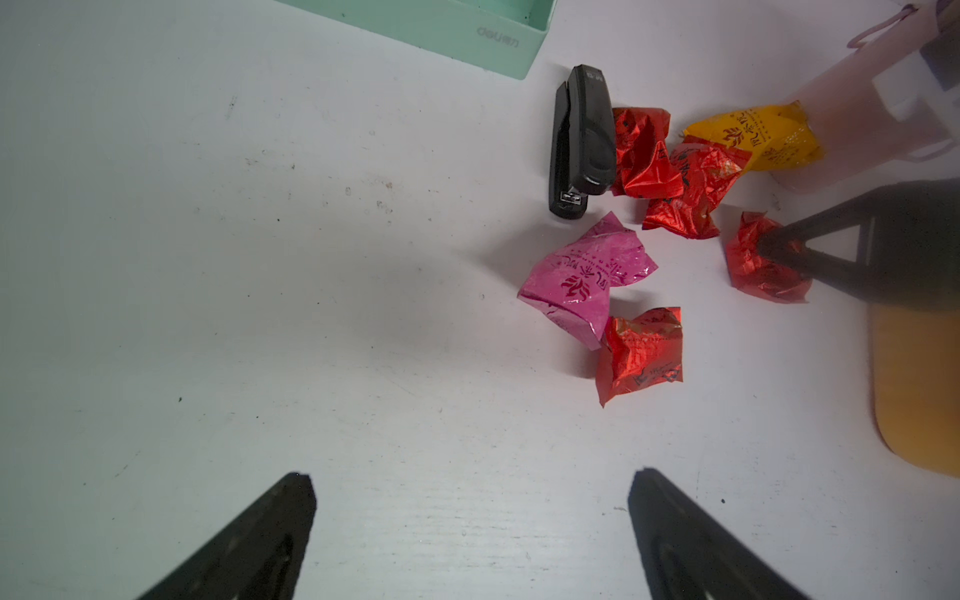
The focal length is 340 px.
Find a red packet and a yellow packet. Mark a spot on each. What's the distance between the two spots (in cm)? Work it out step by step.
Red packet: at (641, 353), depth ≈ 20.9 cm
Yellow packet: at (771, 132), depth ≈ 26.9 cm
Difference in the image plane ≈ 20.6 cm
Depth difference = 26.9 − 20.9 = 6.0 cm
Total distance = √(difference in the image plane² + depth difference²) = √(20.6² + 6.0²) = 21.5 cm
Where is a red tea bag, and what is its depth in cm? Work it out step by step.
Location: (648, 178)
Opposite edges: (647, 108), (647, 197)
Apparent size = 197 − 108 = 89 px
True size ≈ 6.2 cm
Distance from the camera = focal length × true size ÷ apparent size = 340 × 6.2 ÷ 89 = 23.7 cm
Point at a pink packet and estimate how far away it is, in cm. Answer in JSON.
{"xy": [605, 261], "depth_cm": 19.5}
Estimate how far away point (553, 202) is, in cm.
25.6
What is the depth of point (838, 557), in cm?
27.8
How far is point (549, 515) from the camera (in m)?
0.226
